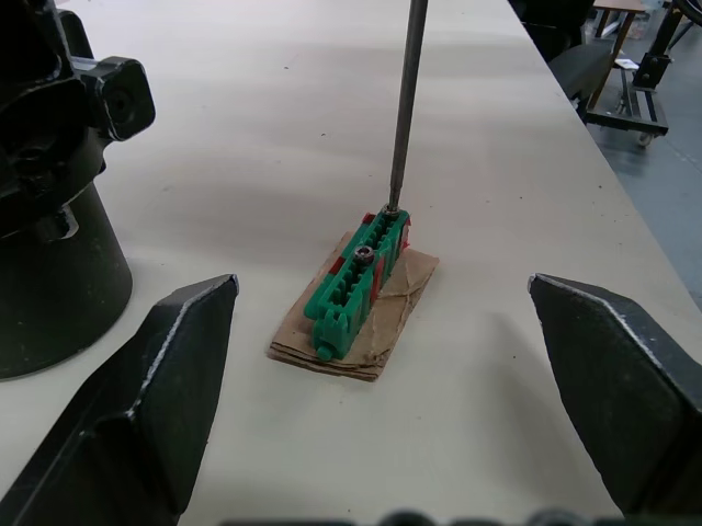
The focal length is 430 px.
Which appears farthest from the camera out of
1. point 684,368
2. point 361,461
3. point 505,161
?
point 505,161

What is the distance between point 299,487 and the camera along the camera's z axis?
0.081 metres

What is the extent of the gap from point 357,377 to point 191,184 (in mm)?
100

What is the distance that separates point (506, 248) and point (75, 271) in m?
0.118

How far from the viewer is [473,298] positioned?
0.119 meters

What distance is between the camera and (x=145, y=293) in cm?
11.8

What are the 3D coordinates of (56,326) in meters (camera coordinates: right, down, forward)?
(-0.066, 0.014, 0.096)

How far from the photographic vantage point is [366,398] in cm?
9.5

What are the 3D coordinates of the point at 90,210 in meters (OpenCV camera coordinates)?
(-0.058, -0.011, 0.095)

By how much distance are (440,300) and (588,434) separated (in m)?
0.050

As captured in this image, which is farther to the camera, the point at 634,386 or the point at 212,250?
the point at 212,250

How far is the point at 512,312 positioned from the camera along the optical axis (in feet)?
0.380

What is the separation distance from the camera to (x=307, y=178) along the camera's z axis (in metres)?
0.164

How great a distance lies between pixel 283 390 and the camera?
0.096m

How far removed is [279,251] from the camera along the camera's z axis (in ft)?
0.432

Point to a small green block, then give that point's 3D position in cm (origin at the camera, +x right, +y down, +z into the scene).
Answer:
(355, 290), at (0.1, 0.7, 10.1)

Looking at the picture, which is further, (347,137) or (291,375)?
(347,137)

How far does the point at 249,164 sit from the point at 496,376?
12.0 centimetres
